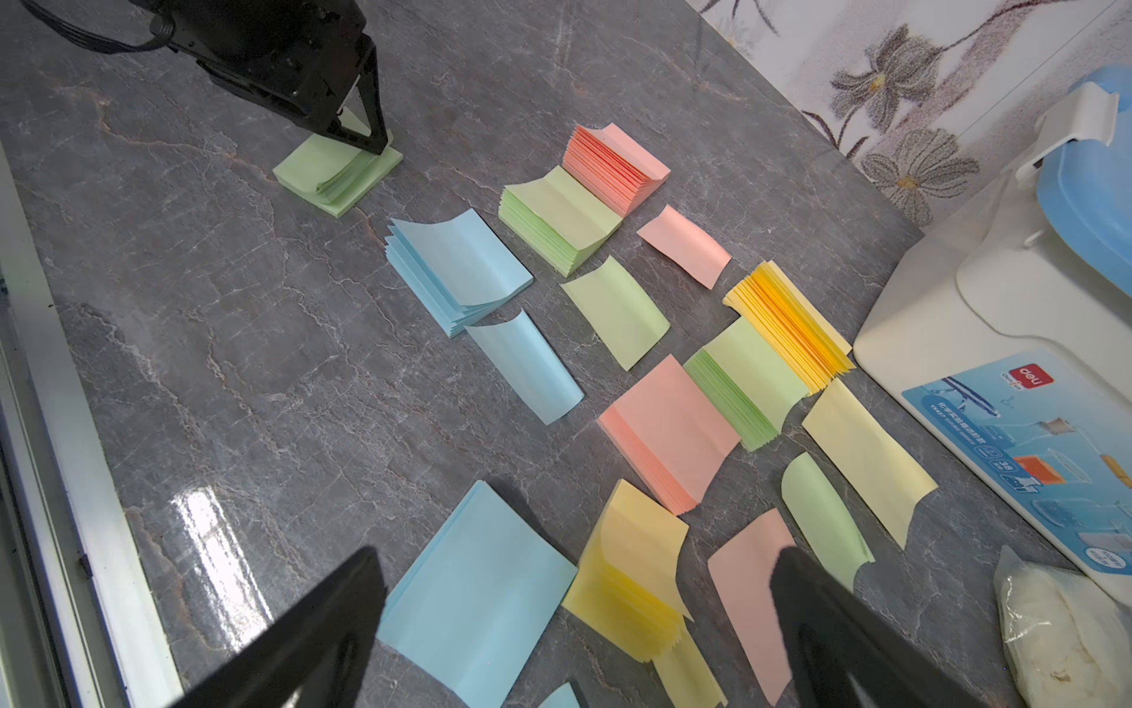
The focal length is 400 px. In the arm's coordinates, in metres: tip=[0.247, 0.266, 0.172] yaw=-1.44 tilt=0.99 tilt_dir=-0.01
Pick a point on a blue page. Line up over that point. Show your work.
Blue page: pixel (477, 596)
Where the gripper would land: (519, 579)
Offset right in the image ≈ -0.021 m
Offset up in the image ≈ -0.007 m
Image right, in the arm's axes = (cos(yaw), sin(yaw)) = (cos(-1.44), sin(-1.44)) = (0.130, -0.991)
Image up, in the arm's axes = (-sin(yaw), cos(yaw)) = (0.991, 0.130)
Move = offset right × image right + offset up × image up = -0.021 × (0.130, -0.991) + (-0.007) × (0.991, 0.130) = (-0.010, 0.020) m
Goal = tip + move = (0.247, 0.266) + (-0.010, 0.020) = (0.237, 0.286) m
Length of the move = √((-0.010)² + 0.020²) = 0.022 m
Lined up before the move (within 0.02 m)? 0.022 ≥ 0.02, so no
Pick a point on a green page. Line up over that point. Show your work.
Green page: pixel (815, 505)
Where the gripper would land: (519, 579)
Offset right in the image ≈ 0.213 m
Offset up in the image ≈ 0.048 m
Image right, in the arm's axes = (cos(yaw), sin(yaw)) = (cos(-1.44), sin(-1.44)) = (0.130, -0.991)
Image up, in the arm's axes = (-sin(yaw), cos(yaw)) = (0.991, 0.130)
Move = offset right × image right + offset up × image up = 0.213 × (0.130, -0.991) + 0.048 × (0.991, 0.130) = (0.075, -0.205) m
Goal = tip + move = (0.247, 0.266) + (0.075, -0.205) = (0.322, 0.061) m
Length of the move = √(0.075² + (-0.205)²) = 0.218 m
Lined up before the move (within 0.02 m)? 0.218 ≥ 0.02, so no
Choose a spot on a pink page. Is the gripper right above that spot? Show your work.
Pink page: pixel (670, 232)
Where the gripper would land: (519, 579)
Offset right in the image ≈ 0.120 m
Offset up in the image ≈ 0.271 m
Image right, in the arm's axes = (cos(yaw), sin(yaw)) = (cos(-1.44), sin(-1.44)) = (0.130, -0.991)
Image up, in the arm's axes = (-sin(yaw), cos(yaw)) = (0.991, 0.130)
Move = offset right × image right + offset up × image up = 0.120 × (0.130, -0.991) + 0.271 × (0.991, 0.130) = (0.284, -0.084) m
Goal = tip + move = (0.247, 0.266) + (0.284, -0.084) = (0.531, 0.182) m
Length of the move = √(0.284² + (-0.084)²) = 0.296 m
Lined up (within 0.02 m)? 0.296 ≥ 0.02, so no
